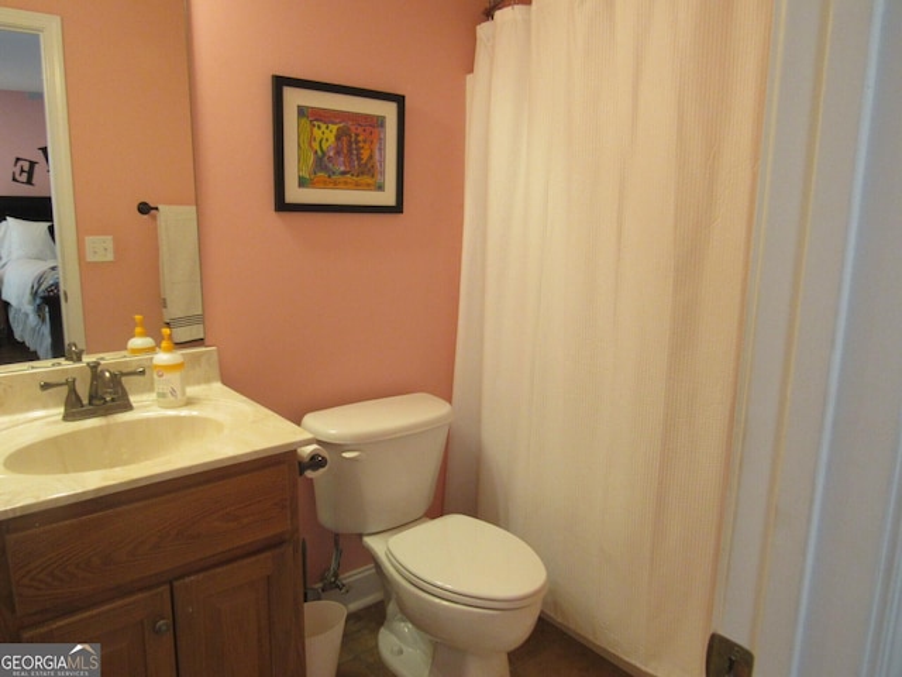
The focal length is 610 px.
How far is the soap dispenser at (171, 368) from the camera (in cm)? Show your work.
Edge pixels: (166, 327), (170, 408)
True size ≈ 20.0 cm
Size in pixels = √((170 − 166)² + (408 − 327)²) = 81 px
Depth = focal length × true size / size in pixels = 610 × 20.0 / 81 = 150.6 cm
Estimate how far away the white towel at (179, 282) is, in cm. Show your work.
Edge pixels: (175, 205), (184, 343)
True size ≈ 36.8 cm
Size in pixels = √((184 − 175)² + (343 − 205)²) = 138 px
Depth = focal length × true size / size in pixels = 610 × 36.8 / 138 = 162.7 cm
